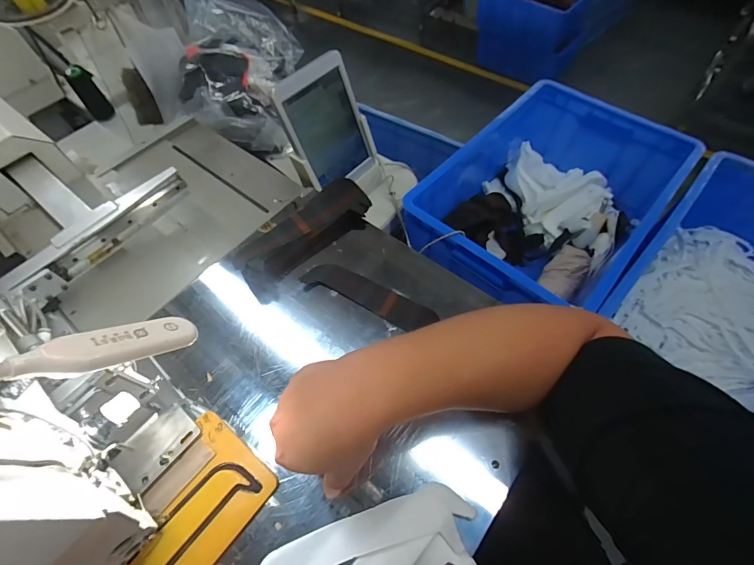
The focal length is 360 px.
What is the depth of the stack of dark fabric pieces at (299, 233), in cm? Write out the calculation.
Edge pixels: (246, 282), (366, 195)
Physical size ≈ 21.2 cm
Size in the image = √((366 - 246)² + (282 - 195)²) = 148 px
Depth = focal length × physical size / size in the image = 360 × 21.2 / 148 = 51.6 cm
